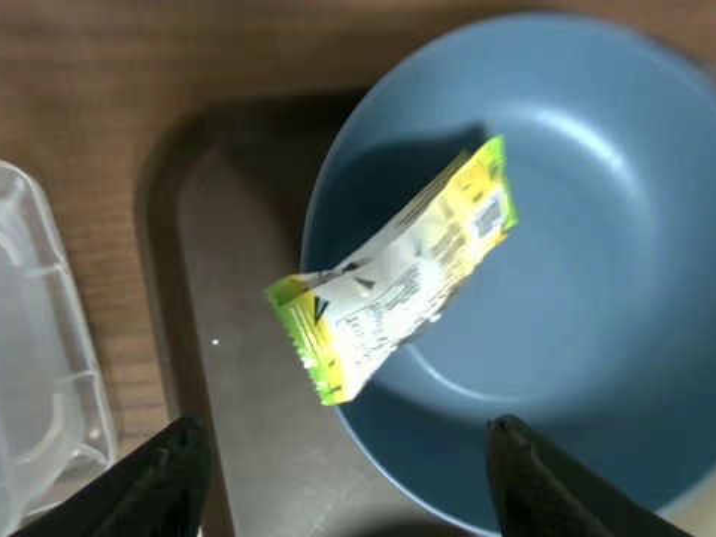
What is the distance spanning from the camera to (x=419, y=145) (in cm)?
21.4

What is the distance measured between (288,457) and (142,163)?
0.473ft

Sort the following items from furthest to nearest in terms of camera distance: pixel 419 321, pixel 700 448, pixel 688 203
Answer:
pixel 688 203, pixel 700 448, pixel 419 321

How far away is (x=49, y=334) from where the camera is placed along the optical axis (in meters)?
0.195

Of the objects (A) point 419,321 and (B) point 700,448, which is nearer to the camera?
(A) point 419,321

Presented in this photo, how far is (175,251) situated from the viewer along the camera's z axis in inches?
8.18

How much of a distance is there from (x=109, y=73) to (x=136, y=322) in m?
0.108

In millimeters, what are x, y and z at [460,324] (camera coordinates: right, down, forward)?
(48, 26, 229)

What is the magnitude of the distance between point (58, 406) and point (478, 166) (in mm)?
201

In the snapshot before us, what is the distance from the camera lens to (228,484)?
21.0 cm

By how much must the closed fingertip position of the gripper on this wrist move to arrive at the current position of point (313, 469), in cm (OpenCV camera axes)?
(-1.6, 5.7, 12.3)

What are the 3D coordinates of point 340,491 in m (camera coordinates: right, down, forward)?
(-0.008, 0.102, 0.221)

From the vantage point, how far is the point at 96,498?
6.1cm

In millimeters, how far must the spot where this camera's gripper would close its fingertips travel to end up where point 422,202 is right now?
108

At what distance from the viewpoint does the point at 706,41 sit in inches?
10.31

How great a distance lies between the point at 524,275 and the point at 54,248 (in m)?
0.210

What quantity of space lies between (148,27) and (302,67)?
68 mm

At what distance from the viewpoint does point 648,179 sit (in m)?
0.230

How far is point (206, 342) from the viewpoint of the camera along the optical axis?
20.9 centimetres

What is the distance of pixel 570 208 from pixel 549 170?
2.1 cm

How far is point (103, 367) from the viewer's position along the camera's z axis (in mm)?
201

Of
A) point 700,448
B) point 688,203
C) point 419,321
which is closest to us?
point 419,321

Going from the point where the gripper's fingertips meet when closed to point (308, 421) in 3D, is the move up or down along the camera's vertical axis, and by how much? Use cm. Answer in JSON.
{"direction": "down", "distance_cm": 3.5}

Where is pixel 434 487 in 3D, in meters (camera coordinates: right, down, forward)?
(0.028, 0.081, 0.179)

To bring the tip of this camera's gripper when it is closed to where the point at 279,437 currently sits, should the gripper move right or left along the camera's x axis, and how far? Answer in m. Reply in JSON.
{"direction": "left", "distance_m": 0.031}

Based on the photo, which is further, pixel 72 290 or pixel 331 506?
pixel 331 506
